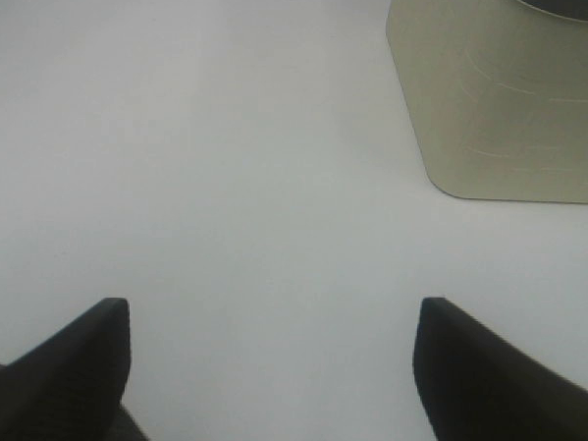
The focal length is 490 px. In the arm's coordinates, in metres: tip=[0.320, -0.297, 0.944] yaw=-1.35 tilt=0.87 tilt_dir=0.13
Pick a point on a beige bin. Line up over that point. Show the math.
Beige bin: at (495, 95)
Spot straight below the gripper: (232, 420)
Offset right in the image ≈ 0.189 m
Offset up in the image ≈ 0.219 m
Image right, in the arm's axes = (cos(yaw), sin(yaw)) = (cos(-1.35), sin(-1.35)) = (0.219, -0.976)
Image up, in the arm's axes = (-sin(yaw), cos(yaw)) = (0.976, 0.219)
Move = offset right × image right + offset up × image up = 0.189 × (0.219, -0.976) + 0.219 × (0.976, 0.219) = (0.255, -0.137) m
Goal = tip + move = (0.320, -0.297) + (0.255, -0.137) = (0.575, -0.434) m
Distance to move = √(0.255² + (-0.137)²) = 0.289 m
Lined up before the move (within 0.02 m)? 0.289 ≥ 0.02, so no
